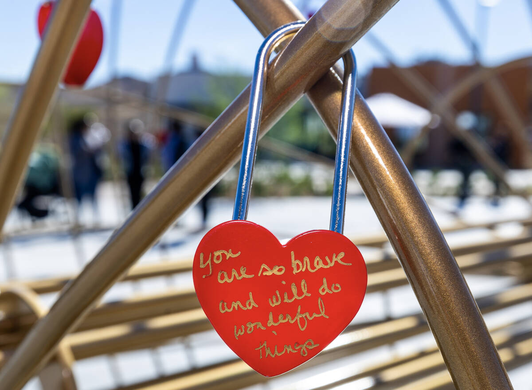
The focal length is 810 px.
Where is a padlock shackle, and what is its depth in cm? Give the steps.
Position in the image: (256, 123)
Edges: (291, 23), (330, 228)
Apparent size = sqrt((330 - 291)**2 + (228 - 23)**2) = 209 px
Actual size ~ 8.4 cm
Distance = focal length * actual size / apparent size = 810 * 8.4 / 209 = 32.6 cm
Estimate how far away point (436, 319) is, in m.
0.323
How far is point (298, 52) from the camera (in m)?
0.328
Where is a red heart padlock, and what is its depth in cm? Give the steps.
Position in the image: (277, 274)
Edges: (269, 376), (301, 21)
Apparent size = sqrt((301 - 269)**2 + (376 - 21)**2) = 356 px
Actual size ~ 14.2 cm
Distance = focal length * actual size / apparent size = 810 * 14.2 / 356 = 32.3 cm
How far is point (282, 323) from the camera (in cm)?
32.5
